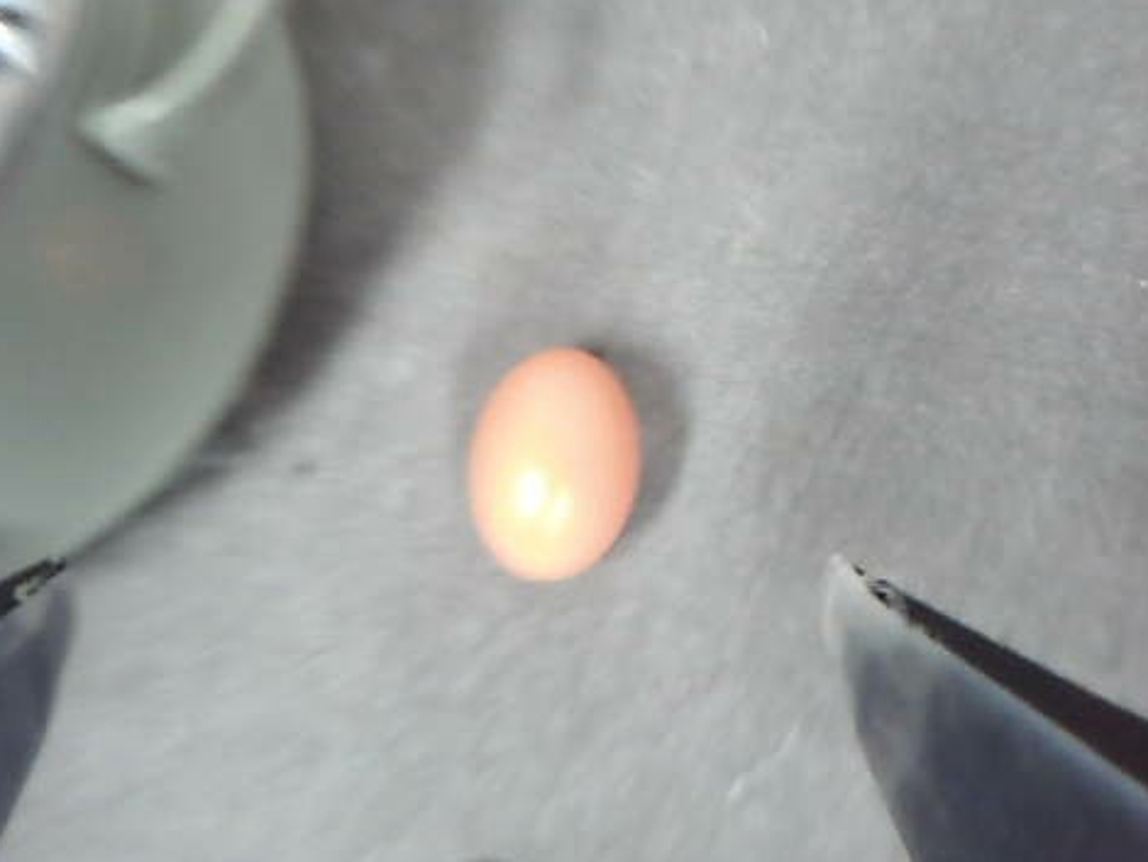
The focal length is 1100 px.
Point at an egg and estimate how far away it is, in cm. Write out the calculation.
Pixel: (555, 462)
Opposite edges: (555, 347), (555, 579)
Span in pixels = 579 − 347 = 232 px
Physical span ≈ 5.8 cm
Distance = focal length × physical span / span in pixels = 1100 × 5.8 / 232 = 27.5 cm
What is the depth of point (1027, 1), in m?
0.306
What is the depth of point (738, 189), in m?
0.313
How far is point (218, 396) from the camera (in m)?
0.301
